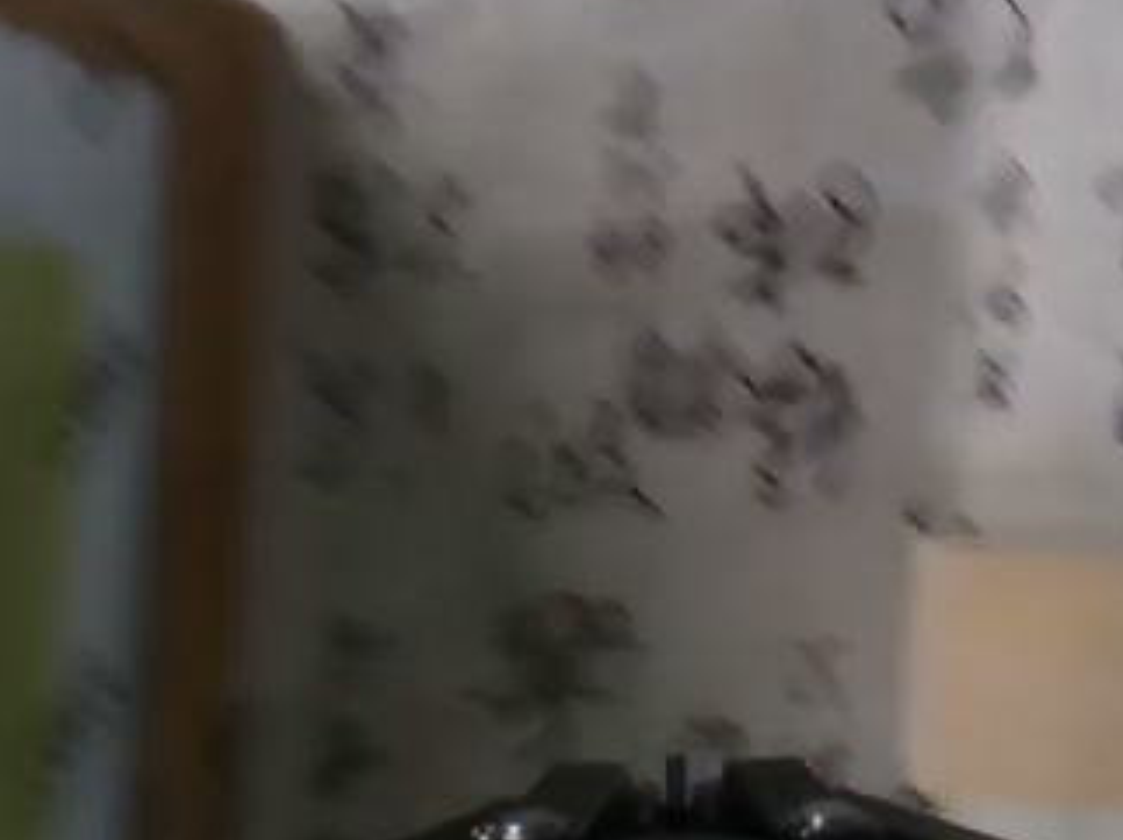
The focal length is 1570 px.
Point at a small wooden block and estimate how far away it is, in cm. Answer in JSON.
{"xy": [1054, 636], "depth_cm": 35.6}
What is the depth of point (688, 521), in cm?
41.3
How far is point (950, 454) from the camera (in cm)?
41.4
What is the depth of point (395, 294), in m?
0.415
